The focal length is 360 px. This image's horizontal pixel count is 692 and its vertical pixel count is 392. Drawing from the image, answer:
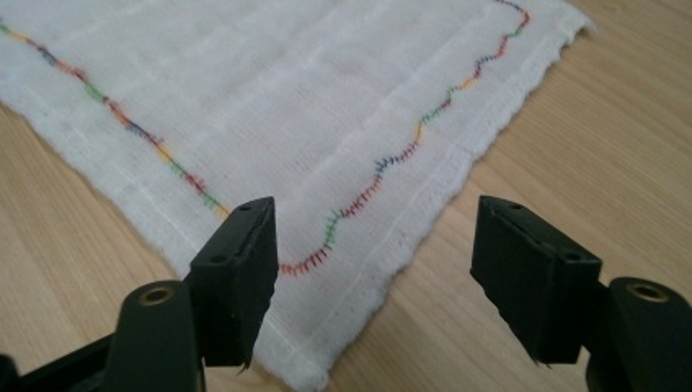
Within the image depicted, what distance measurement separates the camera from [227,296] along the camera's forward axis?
6.5 cm

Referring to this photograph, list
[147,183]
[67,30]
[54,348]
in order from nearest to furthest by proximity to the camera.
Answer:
[54,348]
[147,183]
[67,30]

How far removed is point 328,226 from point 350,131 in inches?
1.97

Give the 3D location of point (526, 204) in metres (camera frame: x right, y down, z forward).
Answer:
(0.080, 0.004, 0.157)

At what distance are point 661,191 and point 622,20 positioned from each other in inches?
5.30

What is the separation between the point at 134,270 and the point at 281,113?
9.2 centimetres

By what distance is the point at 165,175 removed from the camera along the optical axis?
0.495ft

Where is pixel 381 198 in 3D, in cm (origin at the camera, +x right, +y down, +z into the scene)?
(1.5, 0.1, 15.3)

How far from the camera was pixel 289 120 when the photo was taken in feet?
0.557

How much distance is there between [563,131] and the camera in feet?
0.590

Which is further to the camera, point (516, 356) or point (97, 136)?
point (97, 136)

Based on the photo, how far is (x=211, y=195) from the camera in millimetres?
148

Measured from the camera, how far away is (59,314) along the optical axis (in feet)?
0.399

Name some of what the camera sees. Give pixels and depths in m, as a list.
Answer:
- cloth [327, 245]: 0.141 m

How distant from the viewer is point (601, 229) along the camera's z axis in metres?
0.154

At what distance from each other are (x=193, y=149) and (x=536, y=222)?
13.9cm

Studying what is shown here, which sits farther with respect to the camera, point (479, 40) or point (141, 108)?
point (479, 40)

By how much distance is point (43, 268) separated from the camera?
0.128 m
